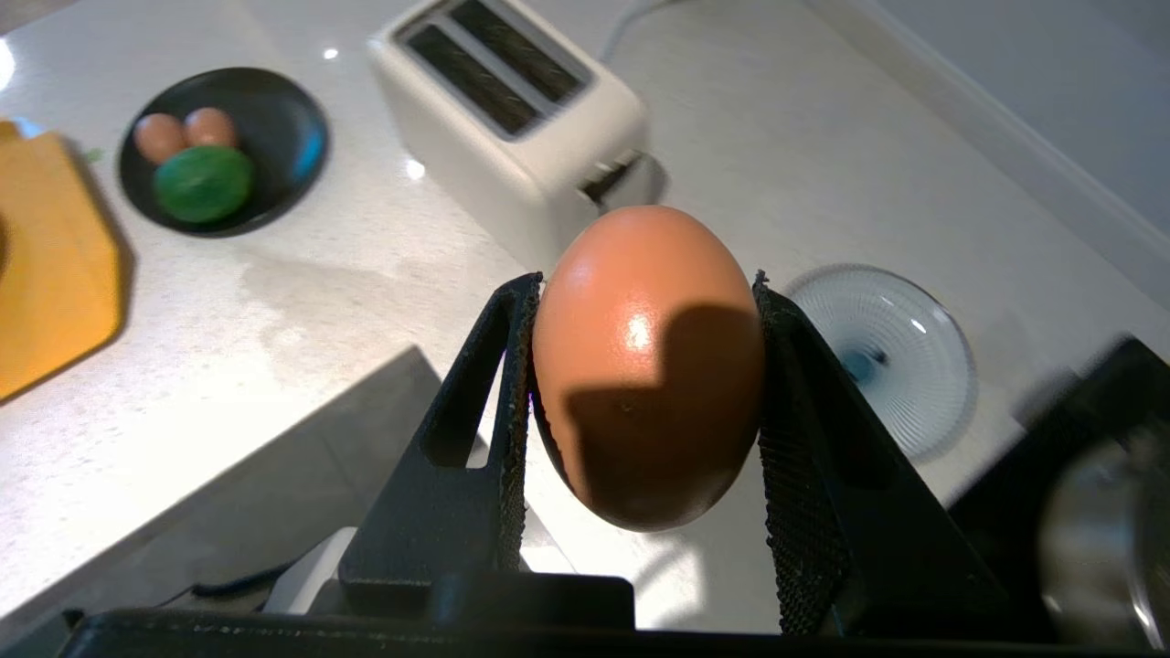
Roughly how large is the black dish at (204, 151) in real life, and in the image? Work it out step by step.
True size ≈ 20.9 cm
Opposite edges: (121, 151), (326, 151)
Size in pixels = 326 - 121 = 205 px
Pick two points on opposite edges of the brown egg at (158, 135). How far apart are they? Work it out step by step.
True size ≈ 4.7 cm
Opposite edges: (138, 149), (179, 122)
Size in pixels = √((179 - 138)² + (149 - 122)²) = 49 px
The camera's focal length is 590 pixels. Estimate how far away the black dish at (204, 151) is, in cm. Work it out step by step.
Distance from the camera = focal length · true size / size in pixels = 590 · 20.9 / 205 = 60.2 cm
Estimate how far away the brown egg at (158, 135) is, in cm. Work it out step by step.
Distance from the camera = focal length · true size / size in pixels = 590 · 4.7 / 49 = 56.6 cm
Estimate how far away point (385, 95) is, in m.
0.507
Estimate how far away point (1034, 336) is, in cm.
54.5
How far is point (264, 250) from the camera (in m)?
0.576
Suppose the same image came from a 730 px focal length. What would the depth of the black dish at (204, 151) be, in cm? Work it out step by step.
Distance from the camera = focal length · true size / size in pixels = 730 · 20.9 / 205 = 74.4 cm
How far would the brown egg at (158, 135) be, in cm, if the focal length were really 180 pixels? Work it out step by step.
Distance from the camera = focal length · true size / size in pixels = 180 · 4.7 / 49 = 17.3 cm
